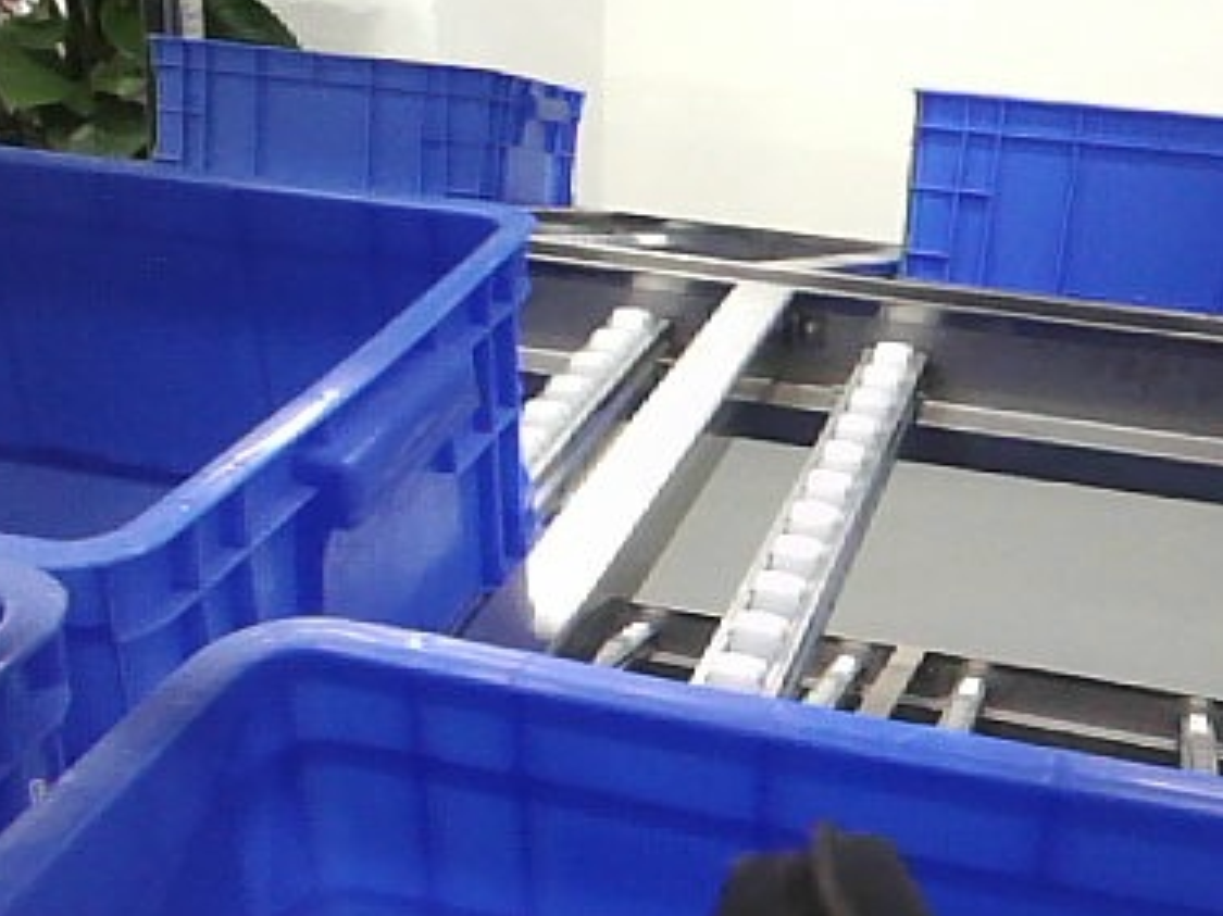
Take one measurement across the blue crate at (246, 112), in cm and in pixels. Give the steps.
True size ≈ 48.1 cm
Edge pixels: (158, 104), (573, 146)
Size in the image = √((573 - 158)² + (146 - 104)²) = 417 px
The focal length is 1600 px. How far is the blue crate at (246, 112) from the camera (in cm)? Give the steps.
Depth = focal length × true size / size in the image = 1600 × 48.1 / 417 = 184.6 cm
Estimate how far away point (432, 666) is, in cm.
40.9
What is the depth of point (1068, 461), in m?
1.046
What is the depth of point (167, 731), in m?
0.384
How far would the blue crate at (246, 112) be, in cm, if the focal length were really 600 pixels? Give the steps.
Depth = focal length × true size / size in the image = 600 × 48.1 / 417 = 69.2 cm
